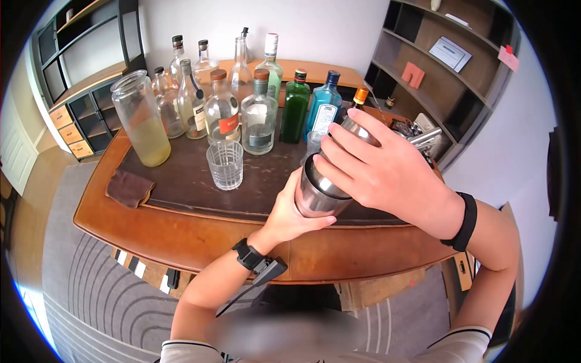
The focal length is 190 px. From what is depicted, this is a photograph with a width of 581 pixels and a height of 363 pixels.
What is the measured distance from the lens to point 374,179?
0.163 m

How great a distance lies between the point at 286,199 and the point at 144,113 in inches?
15.76

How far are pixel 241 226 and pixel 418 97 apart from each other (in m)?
1.392

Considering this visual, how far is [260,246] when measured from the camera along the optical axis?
290 millimetres

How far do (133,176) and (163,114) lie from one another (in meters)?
0.206

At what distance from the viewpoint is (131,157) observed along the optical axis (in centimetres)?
48.2

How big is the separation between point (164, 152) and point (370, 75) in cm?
175.5

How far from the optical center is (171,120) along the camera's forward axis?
495mm

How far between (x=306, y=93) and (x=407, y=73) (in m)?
1.297

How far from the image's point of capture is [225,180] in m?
0.405

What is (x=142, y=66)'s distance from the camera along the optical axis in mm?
1050

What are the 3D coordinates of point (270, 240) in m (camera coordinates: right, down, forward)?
(-0.013, 0.109, 0.292)

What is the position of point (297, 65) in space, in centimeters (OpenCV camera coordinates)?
(15.5, -88.4, 131.9)

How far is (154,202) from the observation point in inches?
15.15

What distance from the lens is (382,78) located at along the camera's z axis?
135.5 cm

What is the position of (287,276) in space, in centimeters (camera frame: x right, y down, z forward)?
(1.9, 20.4, 33.3)

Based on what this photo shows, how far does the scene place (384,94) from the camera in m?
1.468
